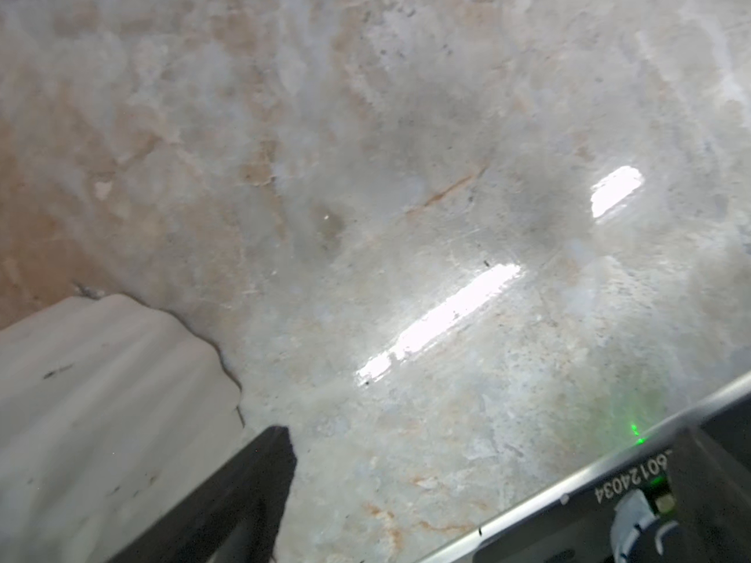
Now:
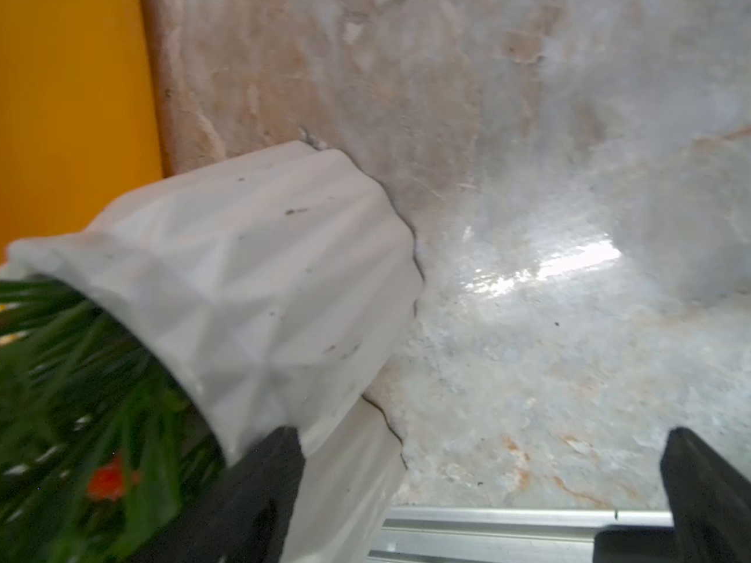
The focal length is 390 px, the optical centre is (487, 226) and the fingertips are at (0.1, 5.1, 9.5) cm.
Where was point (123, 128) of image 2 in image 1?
out of view
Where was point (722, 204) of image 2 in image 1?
[442, 251]
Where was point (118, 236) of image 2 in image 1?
out of view
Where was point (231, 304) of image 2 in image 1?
out of view
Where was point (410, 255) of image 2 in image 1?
[218, 368]
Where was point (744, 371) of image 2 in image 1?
[511, 367]
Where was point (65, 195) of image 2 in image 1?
out of view
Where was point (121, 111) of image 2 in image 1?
out of view
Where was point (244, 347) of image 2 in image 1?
out of view
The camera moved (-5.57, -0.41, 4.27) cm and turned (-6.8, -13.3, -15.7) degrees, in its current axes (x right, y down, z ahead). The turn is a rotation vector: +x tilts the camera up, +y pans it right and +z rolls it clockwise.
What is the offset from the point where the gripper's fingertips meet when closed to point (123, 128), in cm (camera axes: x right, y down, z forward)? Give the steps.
Match in image 1: out of view, so can't triangulate
Depth ≈ 16.7 cm
Right of the camera ≈ -15.6 cm
Down from the camera ≈ -3.9 cm
From the fingertips = (right, down, depth) − fingertips = (-15.6, -3.9, 16.7) − (0.1, 5.1, 9.5) = (-15.7, -9.0, 7.2) cm
Would closing now pinch that exact spot? no
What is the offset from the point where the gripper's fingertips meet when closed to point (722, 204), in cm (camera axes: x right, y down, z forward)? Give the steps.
Match in image 1: (442, 251)
Lens distortion: small
Without the rotation = (442, 251) rotated by (6.8, 13.3, 15.7) degrees = (533, 204)
Disparity in x = 533 − 722 = -189 px
Pixels from centre = 533 − 487 = 46 px
Depth = (focal length × move right − pixels from centre × move ahead) ÷ disparity = (390 × (-5.57) − 46 × 4.27) ÷ (-189) = (-2172.3 − 196.42) ÷ (-189) = -2368.72 ÷ (-189) = 12.5 cm
Right of the camera = (x − centre x) × depth ÷ focal length = (722 − 487) × 12.5 ÷ 390 = 7.5 cm
Down from the camera = (y − centre y) × depth ÷ focal length = (204 − 226) × 12.5 ÷ 390 = -0.7 cm
From the fingertips = (right, down, depth) − fingertips = (7.5, -0.7, 12.5) − (0.1, 5.1, 9.5) = (7.4, -5.8, 3.0) cm
Would closing now pinch that exact spot? no
